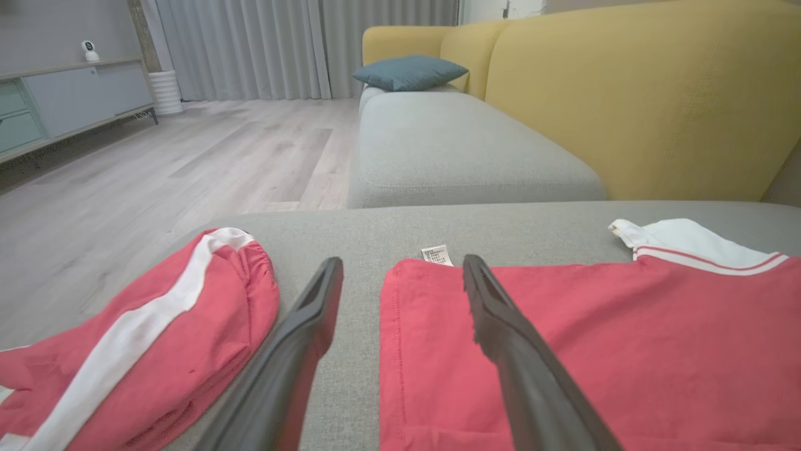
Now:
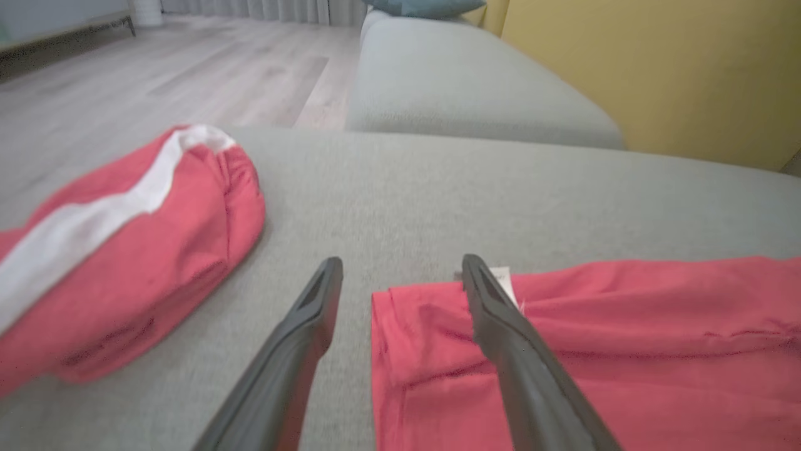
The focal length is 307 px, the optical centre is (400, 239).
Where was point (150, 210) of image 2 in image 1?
[188, 309]
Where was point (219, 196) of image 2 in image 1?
[241, 289]
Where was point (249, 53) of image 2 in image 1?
[260, 131]
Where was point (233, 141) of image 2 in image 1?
[251, 238]
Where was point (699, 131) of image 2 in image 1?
[672, 172]
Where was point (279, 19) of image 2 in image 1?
[286, 98]
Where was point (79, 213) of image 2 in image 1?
[135, 318]
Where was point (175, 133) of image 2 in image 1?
[204, 237]
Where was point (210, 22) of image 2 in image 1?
[225, 106]
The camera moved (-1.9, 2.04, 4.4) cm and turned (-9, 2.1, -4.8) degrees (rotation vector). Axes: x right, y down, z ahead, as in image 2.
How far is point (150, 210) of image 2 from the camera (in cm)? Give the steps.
Match in image 1: (188, 309)
Lens distortion: small
Corrected for the turn = (188, 309) rotated by (9, -2.1, 4.8) degrees = (172, 242)
Parallax in y = 242 − 210 = 32 px
Pixels from centre = 242 − 239 = 3 px
Depth = (focal length × move down − pixels from centre × move ahead) / parallax = (307 × 2.04 − 3 × 4.4) / 32 = (626.28 − 13.2) / 32 = 613.08 / 32 = 19.2 cm
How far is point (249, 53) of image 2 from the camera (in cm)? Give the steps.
Match in image 1: (260, 131)
Lens distortion: small
Corrected for the turn = (260, 131) rotated by (9, -2.1, 4.8) degrees = (247, 57)
Parallax in y = 57 − 53 = 4 px, too small to triangulate
Depth by eye ≈ 200.7 cm
